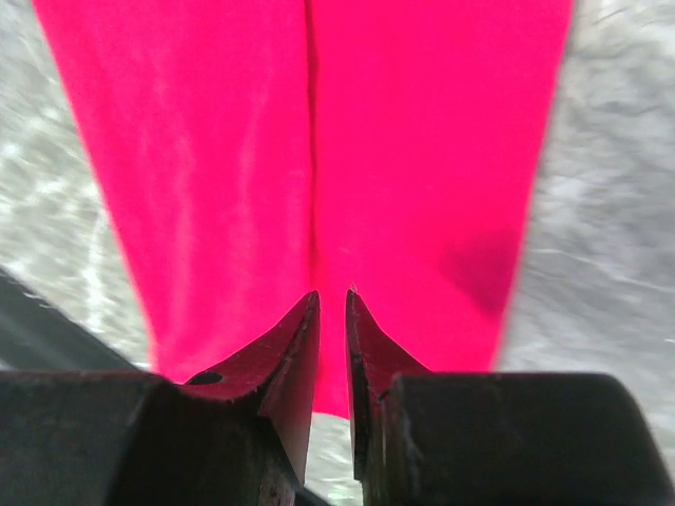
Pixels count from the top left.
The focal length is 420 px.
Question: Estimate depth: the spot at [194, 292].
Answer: 0.245m.

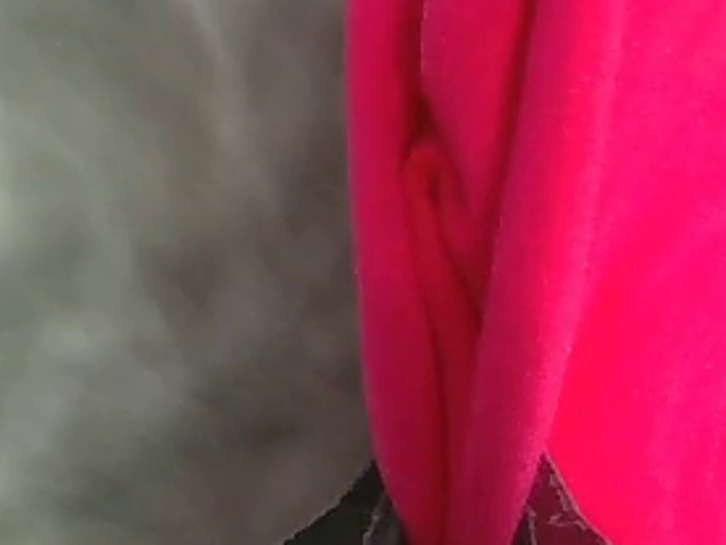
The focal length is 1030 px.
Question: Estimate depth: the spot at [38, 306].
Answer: 0.155m.

